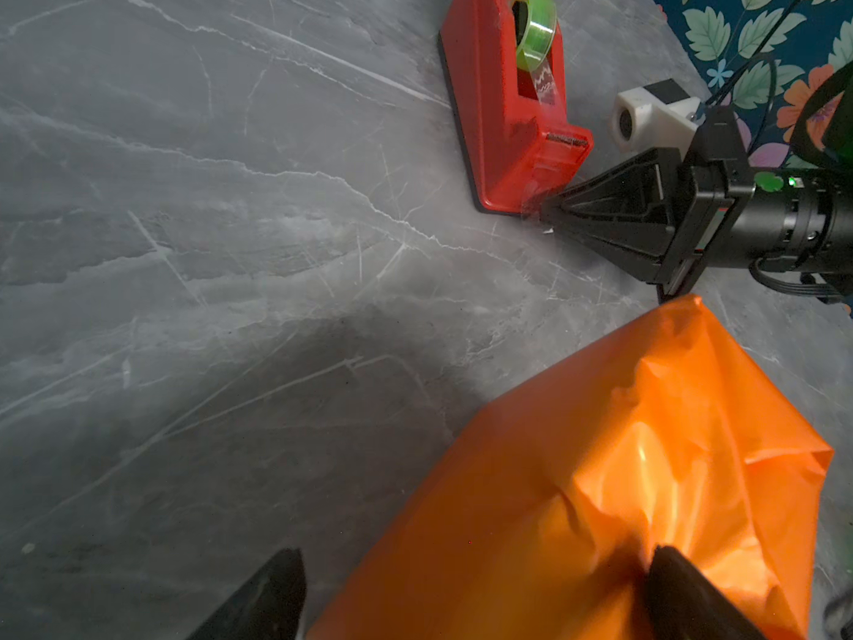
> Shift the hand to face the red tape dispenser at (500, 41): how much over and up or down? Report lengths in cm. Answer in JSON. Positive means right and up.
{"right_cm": 1, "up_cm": 12}
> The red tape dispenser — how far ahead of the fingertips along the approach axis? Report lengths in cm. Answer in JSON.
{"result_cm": 24}
